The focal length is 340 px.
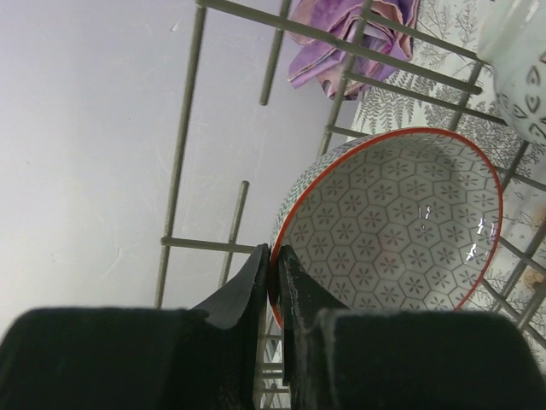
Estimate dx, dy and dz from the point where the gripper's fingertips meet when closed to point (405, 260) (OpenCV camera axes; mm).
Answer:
(75, 11, 41)

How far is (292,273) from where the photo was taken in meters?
0.11

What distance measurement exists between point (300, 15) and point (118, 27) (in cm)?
24.9

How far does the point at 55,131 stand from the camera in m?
0.47

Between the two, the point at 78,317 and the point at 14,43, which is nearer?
the point at 78,317

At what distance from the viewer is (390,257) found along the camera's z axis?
19.0cm

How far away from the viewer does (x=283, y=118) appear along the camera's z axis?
0.53 meters

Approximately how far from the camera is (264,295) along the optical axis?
8.8cm

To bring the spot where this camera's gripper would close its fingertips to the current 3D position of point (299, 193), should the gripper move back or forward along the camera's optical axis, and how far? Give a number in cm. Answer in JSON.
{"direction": "back", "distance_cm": 1.8}

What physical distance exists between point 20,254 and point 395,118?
0.60m

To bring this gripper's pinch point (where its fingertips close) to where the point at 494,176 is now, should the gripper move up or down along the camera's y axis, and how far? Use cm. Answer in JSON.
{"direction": "up", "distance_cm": 3.4}

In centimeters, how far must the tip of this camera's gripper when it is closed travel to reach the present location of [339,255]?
4.8

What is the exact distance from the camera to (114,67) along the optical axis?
1.500 feet

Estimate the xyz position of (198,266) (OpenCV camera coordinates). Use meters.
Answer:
(-0.142, 0.104, 0.610)

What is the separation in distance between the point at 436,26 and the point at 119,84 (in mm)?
411

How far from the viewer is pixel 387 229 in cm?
18.7

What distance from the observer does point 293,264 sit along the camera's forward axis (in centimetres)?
11.6

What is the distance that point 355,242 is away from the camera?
18.4cm

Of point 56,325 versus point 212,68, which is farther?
point 212,68

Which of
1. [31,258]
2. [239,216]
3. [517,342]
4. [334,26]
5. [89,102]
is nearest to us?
[517,342]

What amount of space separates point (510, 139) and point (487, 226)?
129mm

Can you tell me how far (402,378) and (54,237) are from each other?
62.7 cm

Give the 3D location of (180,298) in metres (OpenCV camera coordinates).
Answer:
(-0.181, 0.169, 0.630)

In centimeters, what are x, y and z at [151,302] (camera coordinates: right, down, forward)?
(-23.3, 17.5, 62.1)

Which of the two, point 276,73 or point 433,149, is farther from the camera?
point 276,73

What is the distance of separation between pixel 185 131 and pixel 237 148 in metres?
0.38

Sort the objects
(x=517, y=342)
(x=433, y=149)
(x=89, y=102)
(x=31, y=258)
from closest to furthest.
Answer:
(x=517, y=342) → (x=433, y=149) → (x=89, y=102) → (x=31, y=258)
